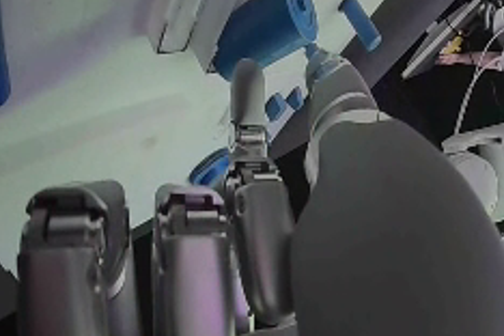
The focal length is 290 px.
Looking through the camera, the blue cylinder at column 274, row 22 is about 13.9 centimeters away.
The real-world length of the blue cylinder at column 274, row 22 comes to approximately 5.9 centimeters.
